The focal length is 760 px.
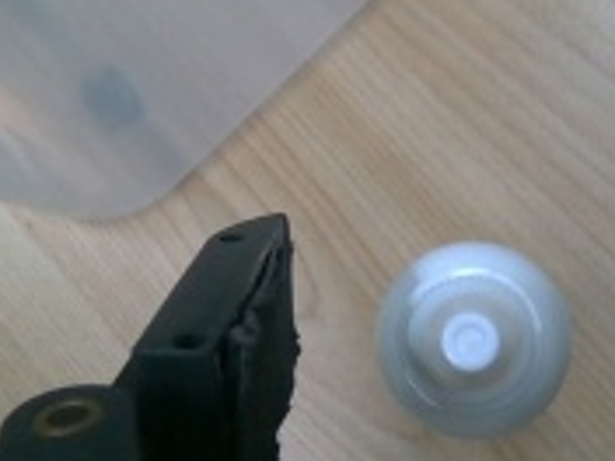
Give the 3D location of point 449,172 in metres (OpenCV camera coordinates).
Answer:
(0.032, -0.013, 0.166)

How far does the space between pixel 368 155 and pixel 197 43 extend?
0.05 meters

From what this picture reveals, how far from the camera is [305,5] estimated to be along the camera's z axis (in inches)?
7.01

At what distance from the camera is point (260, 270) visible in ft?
0.29

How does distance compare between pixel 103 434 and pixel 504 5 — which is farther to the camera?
pixel 504 5

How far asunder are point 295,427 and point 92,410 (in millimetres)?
105

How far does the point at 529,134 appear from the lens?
163 mm

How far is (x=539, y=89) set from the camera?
16.4cm

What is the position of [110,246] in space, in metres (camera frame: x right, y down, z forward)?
(-0.044, 0.004, 0.182)

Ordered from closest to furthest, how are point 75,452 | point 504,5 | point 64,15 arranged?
point 75,452
point 504,5
point 64,15

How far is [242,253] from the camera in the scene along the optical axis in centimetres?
9.1

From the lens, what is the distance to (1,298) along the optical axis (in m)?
0.19

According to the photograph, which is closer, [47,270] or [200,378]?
[200,378]

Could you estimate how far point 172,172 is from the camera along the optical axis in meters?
0.18

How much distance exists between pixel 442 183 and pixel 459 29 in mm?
36

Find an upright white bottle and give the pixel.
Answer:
[469,361]

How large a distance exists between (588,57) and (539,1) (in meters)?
0.02

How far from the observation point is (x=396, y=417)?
163mm
